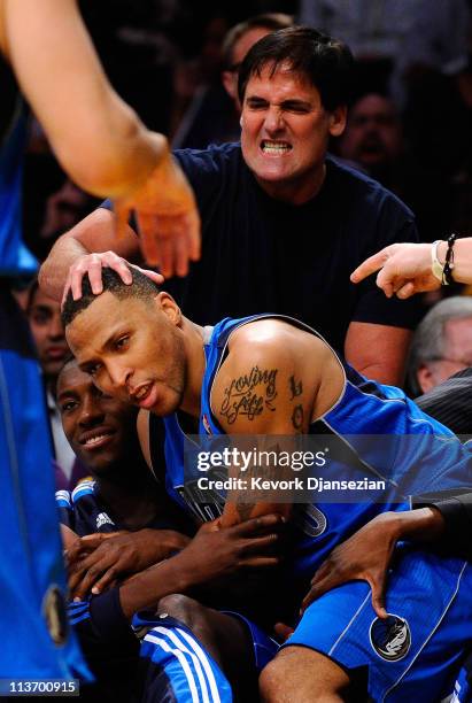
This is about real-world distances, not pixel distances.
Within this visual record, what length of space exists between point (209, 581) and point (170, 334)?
548mm

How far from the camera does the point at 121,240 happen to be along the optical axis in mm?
7152

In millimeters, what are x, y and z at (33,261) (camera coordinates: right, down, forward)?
(-292, -130, 3748)

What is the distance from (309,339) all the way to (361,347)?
173cm

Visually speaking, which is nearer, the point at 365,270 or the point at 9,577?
the point at 9,577

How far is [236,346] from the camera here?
18.3ft

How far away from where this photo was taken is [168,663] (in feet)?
17.1

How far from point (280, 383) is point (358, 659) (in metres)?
0.60

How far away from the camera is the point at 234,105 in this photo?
10.2m

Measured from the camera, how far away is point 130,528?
6605 millimetres

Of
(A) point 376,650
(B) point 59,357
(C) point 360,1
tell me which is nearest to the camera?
(A) point 376,650

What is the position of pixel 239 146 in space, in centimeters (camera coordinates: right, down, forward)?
(1, -61, 772)

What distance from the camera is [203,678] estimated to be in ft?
16.7

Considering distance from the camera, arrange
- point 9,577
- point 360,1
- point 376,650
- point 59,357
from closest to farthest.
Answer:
1. point 9,577
2. point 376,650
3. point 59,357
4. point 360,1

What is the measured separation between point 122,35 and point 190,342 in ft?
22.6

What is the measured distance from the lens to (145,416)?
6363 mm

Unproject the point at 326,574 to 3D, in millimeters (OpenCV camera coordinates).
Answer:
(195, 480, 5574)

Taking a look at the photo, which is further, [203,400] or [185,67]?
[185,67]

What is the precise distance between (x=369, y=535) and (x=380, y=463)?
0.31 m

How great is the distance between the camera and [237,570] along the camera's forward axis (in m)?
5.62

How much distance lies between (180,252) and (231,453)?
1578 mm

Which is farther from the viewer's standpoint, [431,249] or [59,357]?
[59,357]

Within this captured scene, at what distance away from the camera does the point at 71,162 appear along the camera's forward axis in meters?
3.46
